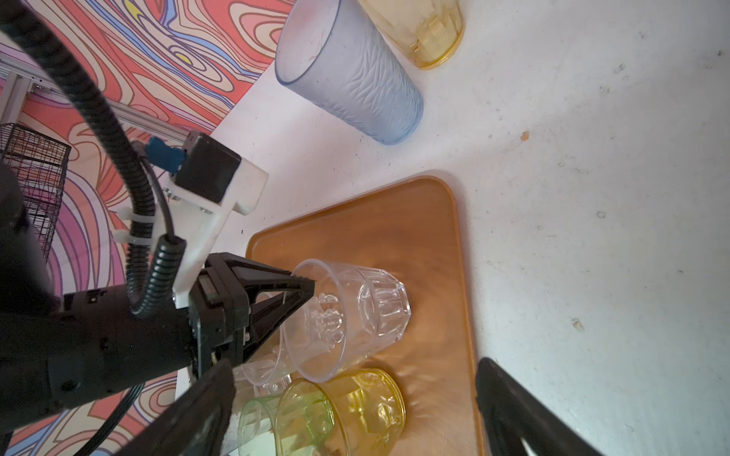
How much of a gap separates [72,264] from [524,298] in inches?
34.21

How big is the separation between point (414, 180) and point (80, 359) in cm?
25.9

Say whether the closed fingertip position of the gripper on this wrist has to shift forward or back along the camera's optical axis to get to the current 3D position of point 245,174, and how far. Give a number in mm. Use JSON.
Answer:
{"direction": "forward", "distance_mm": 63}

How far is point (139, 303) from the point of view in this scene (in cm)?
12.8

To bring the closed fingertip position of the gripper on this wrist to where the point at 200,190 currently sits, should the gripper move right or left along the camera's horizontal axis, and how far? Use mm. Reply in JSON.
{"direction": "left", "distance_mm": 83}

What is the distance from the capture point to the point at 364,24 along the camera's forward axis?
191 millimetres

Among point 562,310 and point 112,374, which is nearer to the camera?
point 112,374

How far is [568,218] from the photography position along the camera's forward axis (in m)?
0.182

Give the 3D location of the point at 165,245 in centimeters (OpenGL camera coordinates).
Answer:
(-7.7, -0.7, -10.6)

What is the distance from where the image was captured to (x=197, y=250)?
14.9 centimetres

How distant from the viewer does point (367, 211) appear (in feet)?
0.996

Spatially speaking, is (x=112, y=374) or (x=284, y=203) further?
(x=284, y=203)

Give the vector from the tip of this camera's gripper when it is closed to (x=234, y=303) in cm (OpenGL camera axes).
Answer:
(-6.7, 0.8, -5.5)

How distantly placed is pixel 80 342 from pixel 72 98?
0.111 metres

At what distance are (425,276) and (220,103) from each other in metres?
0.744

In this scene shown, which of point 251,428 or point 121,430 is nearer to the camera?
point 251,428

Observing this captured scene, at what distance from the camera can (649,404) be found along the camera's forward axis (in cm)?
14.5

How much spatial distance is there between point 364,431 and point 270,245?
30.4 centimetres

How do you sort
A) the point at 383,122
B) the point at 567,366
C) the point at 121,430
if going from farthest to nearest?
the point at 121,430 > the point at 383,122 > the point at 567,366

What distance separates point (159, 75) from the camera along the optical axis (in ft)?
2.079

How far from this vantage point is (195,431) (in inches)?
2.82

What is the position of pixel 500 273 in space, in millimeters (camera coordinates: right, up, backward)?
(120, -35, -204)

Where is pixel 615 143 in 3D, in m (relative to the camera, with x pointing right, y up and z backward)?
(0.179, 0.052, -0.172)

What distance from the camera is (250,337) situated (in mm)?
191

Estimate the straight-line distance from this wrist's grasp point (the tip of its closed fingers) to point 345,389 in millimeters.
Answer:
134

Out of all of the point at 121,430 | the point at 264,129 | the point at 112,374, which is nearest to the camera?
the point at 112,374

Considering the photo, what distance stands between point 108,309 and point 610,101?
1.111 ft
